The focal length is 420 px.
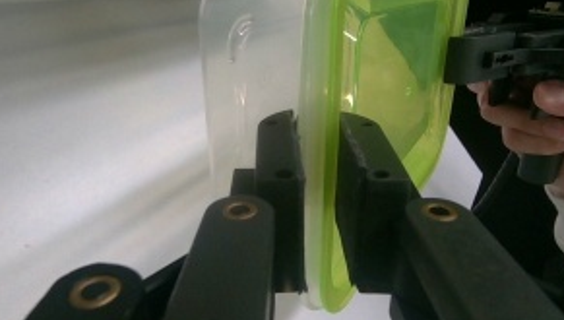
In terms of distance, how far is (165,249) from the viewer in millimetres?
200

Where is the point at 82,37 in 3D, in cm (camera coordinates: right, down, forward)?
(-10.5, -6.4, 22.1)

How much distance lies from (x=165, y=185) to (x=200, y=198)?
21mm

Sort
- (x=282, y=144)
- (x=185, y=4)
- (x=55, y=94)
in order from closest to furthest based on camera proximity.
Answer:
(x=282, y=144) → (x=55, y=94) → (x=185, y=4)

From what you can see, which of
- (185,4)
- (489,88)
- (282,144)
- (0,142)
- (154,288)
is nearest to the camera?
(154,288)

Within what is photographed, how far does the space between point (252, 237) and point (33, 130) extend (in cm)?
15.5

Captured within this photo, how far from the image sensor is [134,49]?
242 mm

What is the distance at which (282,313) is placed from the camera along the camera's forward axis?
22.9 centimetres

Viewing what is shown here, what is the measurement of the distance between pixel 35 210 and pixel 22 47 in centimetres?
8.1

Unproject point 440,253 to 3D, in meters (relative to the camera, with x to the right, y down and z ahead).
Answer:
(0.025, 0.015, 0.065)

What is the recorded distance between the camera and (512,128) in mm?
272

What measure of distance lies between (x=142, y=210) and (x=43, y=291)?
2.17 inches

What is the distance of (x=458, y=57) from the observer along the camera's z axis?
0.670ft

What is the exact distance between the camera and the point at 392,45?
0.619 ft

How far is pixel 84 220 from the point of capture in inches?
7.09

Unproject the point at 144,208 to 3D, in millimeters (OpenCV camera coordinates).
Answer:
(-66, 23, 202)

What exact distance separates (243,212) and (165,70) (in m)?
0.194

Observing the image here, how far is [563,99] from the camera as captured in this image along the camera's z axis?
22.2 cm

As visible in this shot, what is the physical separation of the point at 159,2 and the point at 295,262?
23.7cm

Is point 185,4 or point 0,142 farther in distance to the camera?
point 185,4

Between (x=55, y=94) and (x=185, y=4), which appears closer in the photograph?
(x=55, y=94)

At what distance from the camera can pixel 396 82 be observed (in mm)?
198

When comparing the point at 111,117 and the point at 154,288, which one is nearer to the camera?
the point at 154,288
